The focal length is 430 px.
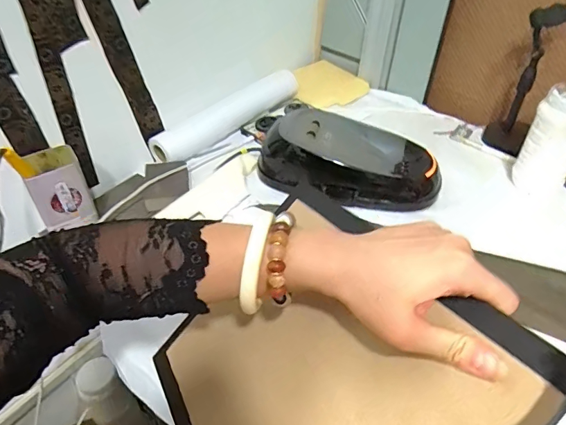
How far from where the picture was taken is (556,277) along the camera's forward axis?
1.885 feet

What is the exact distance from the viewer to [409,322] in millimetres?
264

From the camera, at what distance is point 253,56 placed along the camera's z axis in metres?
0.97

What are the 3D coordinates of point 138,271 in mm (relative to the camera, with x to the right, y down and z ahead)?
(-106, 43, 315)

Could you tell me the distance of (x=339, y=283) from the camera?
28.8 centimetres

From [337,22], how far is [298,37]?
0.29 m

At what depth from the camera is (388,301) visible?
27.1cm

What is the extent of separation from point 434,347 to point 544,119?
544 millimetres

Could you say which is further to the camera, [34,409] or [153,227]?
[34,409]

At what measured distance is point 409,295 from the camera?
0.878ft

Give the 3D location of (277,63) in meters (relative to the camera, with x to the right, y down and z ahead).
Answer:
(-0.013, -0.361, 1.028)

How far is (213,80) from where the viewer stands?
979 millimetres

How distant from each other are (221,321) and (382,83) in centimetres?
71.7

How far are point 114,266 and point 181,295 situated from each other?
0.05 metres

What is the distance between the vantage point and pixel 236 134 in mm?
844

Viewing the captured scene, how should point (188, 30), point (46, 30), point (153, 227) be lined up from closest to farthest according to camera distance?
1. point (153, 227)
2. point (46, 30)
3. point (188, 30)

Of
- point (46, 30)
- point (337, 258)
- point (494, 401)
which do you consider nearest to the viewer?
point (494, 401)

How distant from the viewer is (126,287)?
1.040ft

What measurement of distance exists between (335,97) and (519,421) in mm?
796

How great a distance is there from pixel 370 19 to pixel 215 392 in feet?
2.64

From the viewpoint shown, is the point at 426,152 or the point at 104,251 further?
the point at 426,152

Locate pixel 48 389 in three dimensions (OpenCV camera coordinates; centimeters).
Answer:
(-45.4, 34.2, 83.6)

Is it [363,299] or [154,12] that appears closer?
[363,299]
